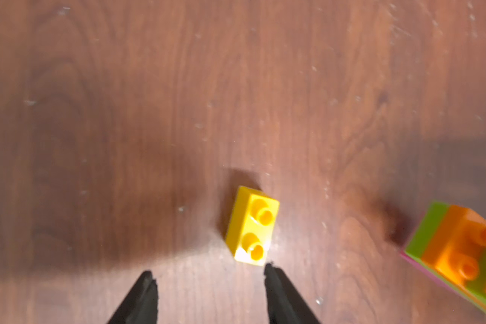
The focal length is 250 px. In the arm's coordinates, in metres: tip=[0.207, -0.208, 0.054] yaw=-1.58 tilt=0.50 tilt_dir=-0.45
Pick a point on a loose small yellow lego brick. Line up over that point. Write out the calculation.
Loose small yellow lego brick: pixel (252, 226)
Going straight down, the gripper lands at: (196, 232)
Error right in the picture ~ 0.025 m
Error up in the picture ~ 0.008 m
Picture right, in the arm's axes = (cos(yaw), sin(yaw)) = (cos(-1.58), sin(-1.58)) = (-0.009, -1.000)
Picture up, in the arm's axes = (-sin(yaw), cos(yaw)) = (1.000, -0.009)
Move = error right * picture right + error up * picture up = 0.025 * (-0.009, -1.000) + 0.008 * (1.000, -0.009) = (0.008, -0.025) m
New position = tip + move = (0.207, -0.208) + (0.008, -0.025) = (0.215, -0.233) m
Distance to move = sqrt(0.008**2 + (-0.025)**2) = 0.026 m
Already lined up (within 0.02 m)? 0.026 >= 0.02, so no
